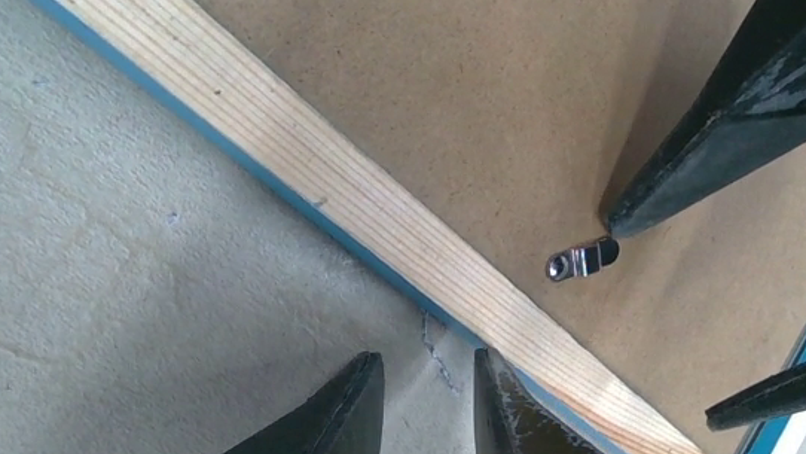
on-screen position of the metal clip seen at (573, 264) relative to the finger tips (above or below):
above
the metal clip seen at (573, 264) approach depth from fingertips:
3 cm
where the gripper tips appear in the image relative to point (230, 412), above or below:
above
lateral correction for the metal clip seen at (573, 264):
right
